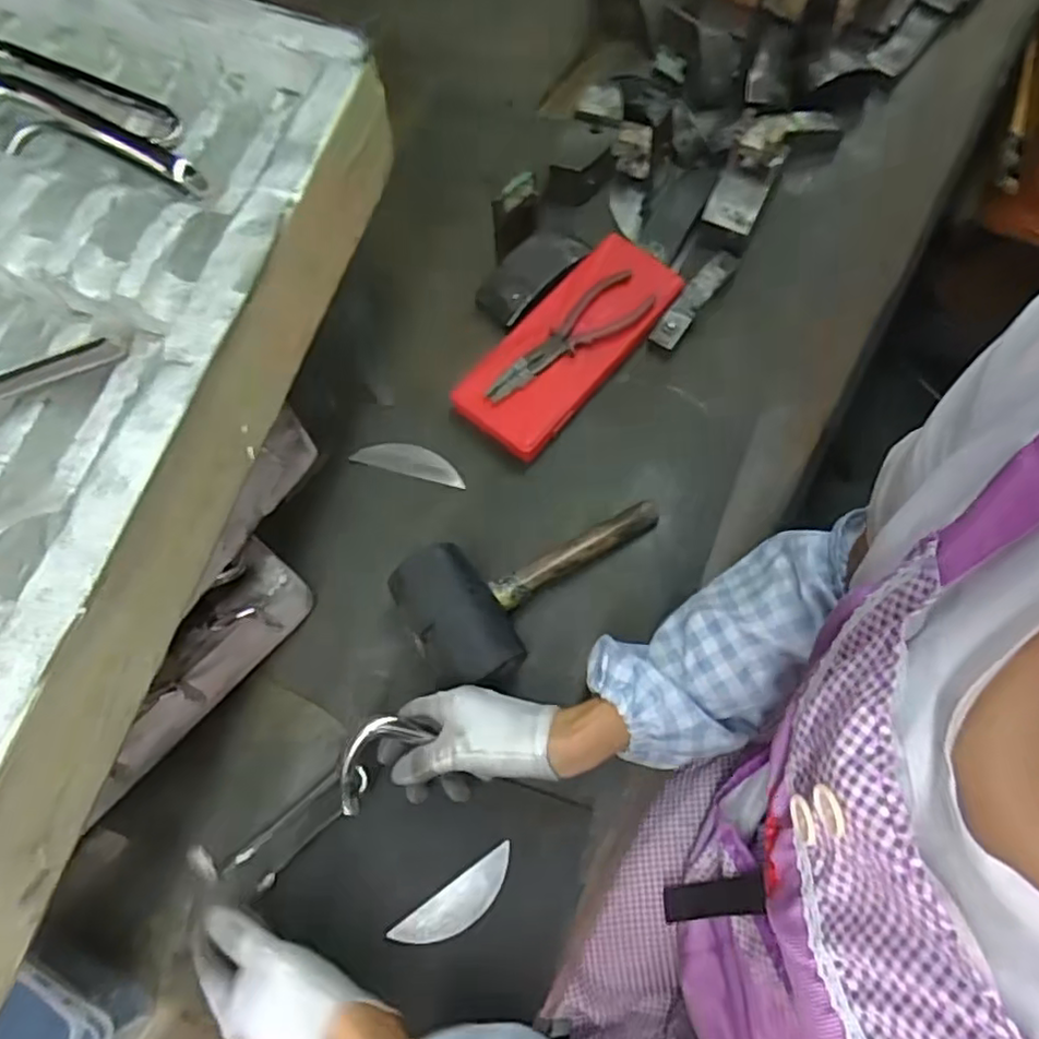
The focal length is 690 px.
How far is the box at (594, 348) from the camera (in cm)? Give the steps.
Opposite edges: (648, 252), (483, 434)
True size ≈ 24.1 cm
Apparent size = √((648 − 483)² + (434 − 252)²) = 246 px
Distance from the camera = focal length × true size ÷ apparent size = 690 × 24.1 ÷ 246 = 67.6 cm
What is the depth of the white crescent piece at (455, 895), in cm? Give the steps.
Opposite edges: (387, 939), (510, 842)
True size ≈ 11.4 cm
Apparent size = √((510 − 387)² + (939 − 842)²) = 157 px
Distance from the camera = focal length × true size ÷ apparent size = 690 × 11.4 ÷ 157 = 50.1 cm
